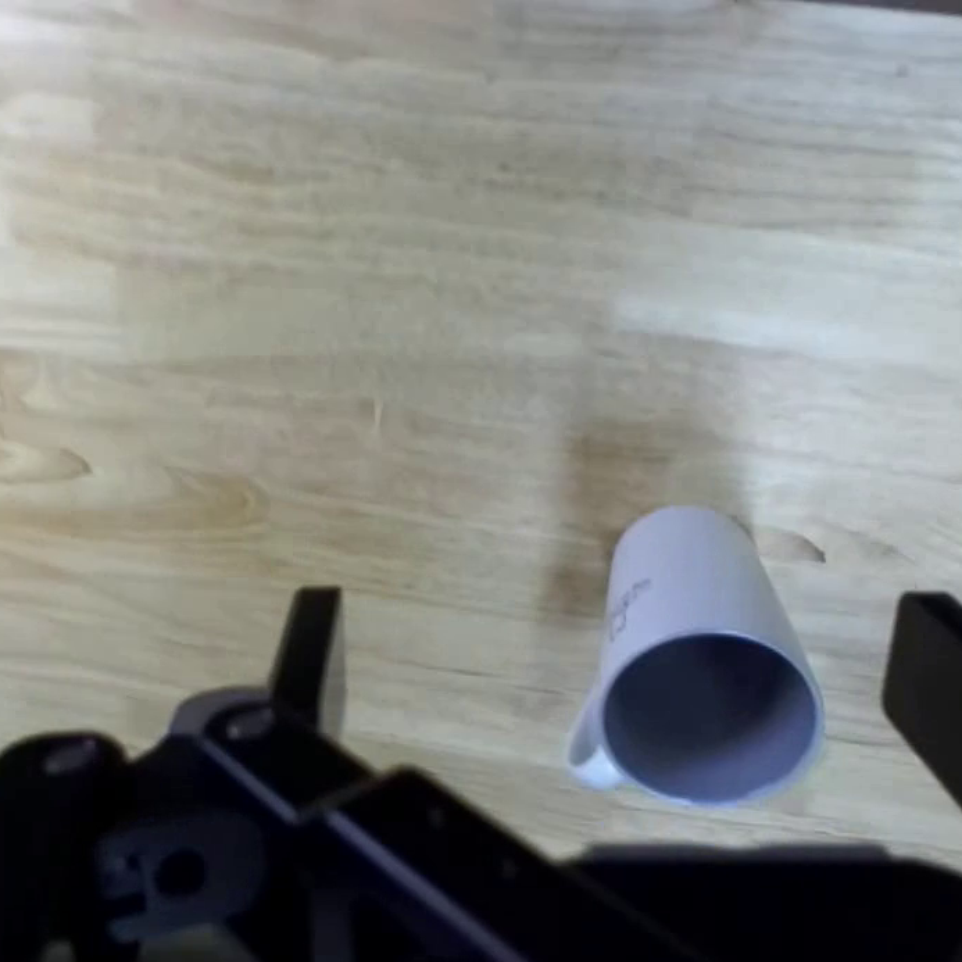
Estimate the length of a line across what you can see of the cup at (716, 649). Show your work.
Real size ≈ 12.4 cm
Opposite edges: (680, 802), (745, 533)
Apparent size = sqrt((745 - 680)^2 + (802 - 533)^2) = 277 px
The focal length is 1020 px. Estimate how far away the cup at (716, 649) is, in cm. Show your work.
Distance = focal length * real size / apparent size = 1020 * 12.4 / 277 = 45.7 cm
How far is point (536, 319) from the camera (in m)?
0.464
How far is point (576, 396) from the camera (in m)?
0.476
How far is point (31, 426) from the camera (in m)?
0.527
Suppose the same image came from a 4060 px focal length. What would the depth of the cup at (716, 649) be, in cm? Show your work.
Distance = focal length * real size / apparent size = 4060 * 12.4 / 277 = 181.7 cm
